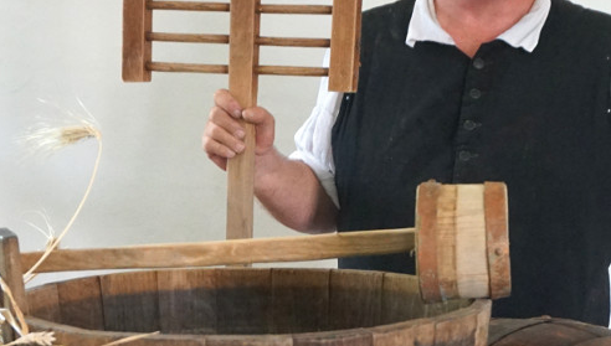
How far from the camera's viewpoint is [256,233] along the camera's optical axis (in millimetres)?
2700

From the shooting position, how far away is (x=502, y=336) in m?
1.39

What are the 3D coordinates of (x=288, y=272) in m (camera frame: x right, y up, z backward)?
(-0.03, -0.14, -1.45)

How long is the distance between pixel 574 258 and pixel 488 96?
1.16ft

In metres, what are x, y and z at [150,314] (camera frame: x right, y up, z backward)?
(-0.22, -0.20, -1.40)

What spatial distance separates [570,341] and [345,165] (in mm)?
854

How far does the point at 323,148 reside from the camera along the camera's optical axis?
218cm

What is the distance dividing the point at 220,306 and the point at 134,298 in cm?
13

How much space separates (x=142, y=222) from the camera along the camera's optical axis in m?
2.66

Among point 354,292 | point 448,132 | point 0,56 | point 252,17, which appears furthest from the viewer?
point 0,56

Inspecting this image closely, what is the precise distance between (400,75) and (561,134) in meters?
0.34

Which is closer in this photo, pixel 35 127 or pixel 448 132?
pixel 448 132

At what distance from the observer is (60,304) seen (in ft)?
4.19

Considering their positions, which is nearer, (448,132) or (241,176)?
(241,176)

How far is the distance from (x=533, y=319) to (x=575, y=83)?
688mm

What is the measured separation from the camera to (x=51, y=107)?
2594mm

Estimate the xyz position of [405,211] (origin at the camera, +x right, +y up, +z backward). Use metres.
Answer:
(0.20, -0.08, -2.04)

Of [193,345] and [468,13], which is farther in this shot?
[468,13]

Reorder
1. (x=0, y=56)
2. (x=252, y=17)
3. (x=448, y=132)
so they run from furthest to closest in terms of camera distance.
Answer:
(x=0, y=56)
(x=448, y=132)
(x=252, y=17)

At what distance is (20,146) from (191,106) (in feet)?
1.53

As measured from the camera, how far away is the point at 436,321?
1.02 metres

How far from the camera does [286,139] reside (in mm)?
2686

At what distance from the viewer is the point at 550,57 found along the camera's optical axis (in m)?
2.00
